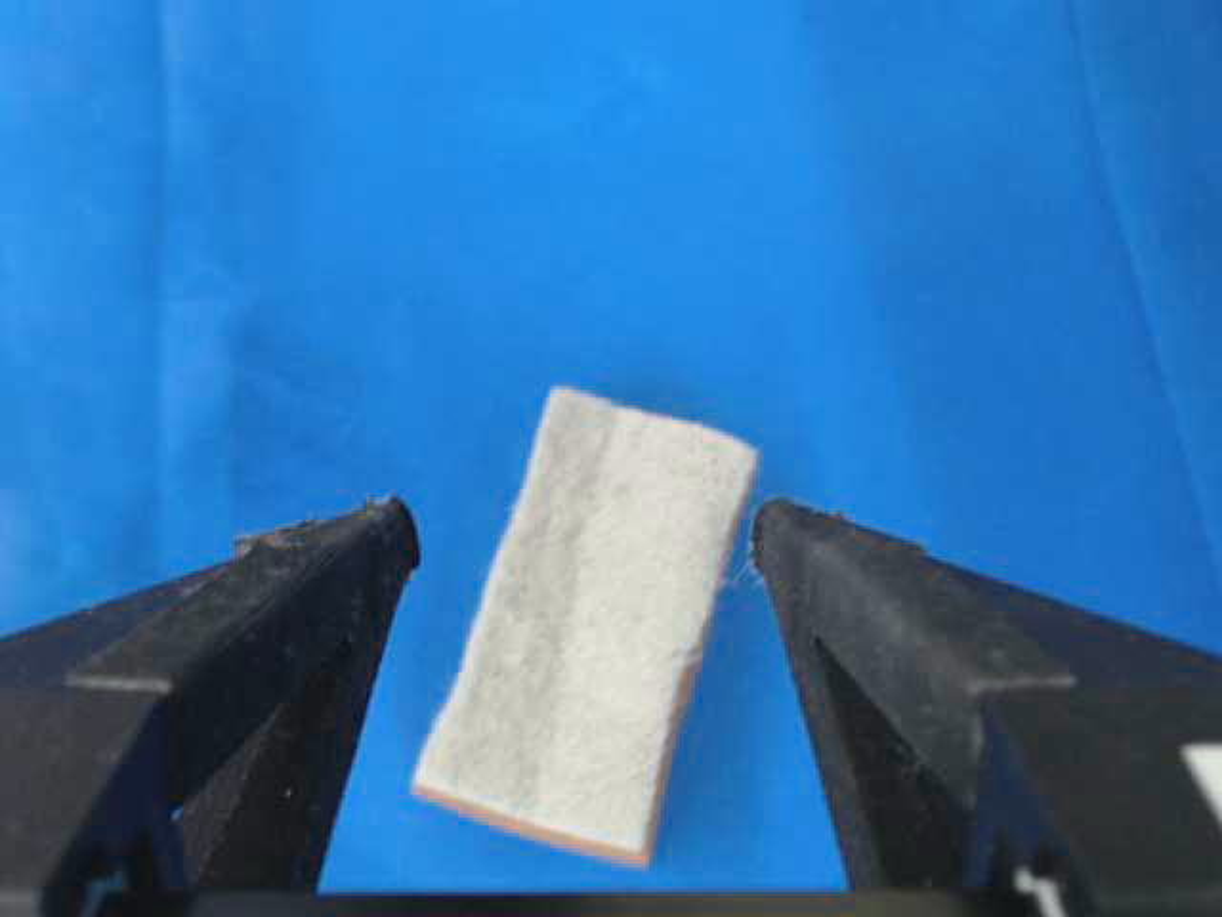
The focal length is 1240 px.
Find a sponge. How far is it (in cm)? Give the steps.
Location: (592, 618)
Edge pixels: (527, 835), (643, 411)
Span in the image = √((643 − 527)² + (835 − 411)²) = 440 px
True span ≈ 11.0 cm
Distance = focal length × true span / span in the image = 1240 × 11.0 / 440 = 31.0 cm
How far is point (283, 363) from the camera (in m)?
0.355
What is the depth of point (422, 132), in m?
0.383
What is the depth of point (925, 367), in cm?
35.2
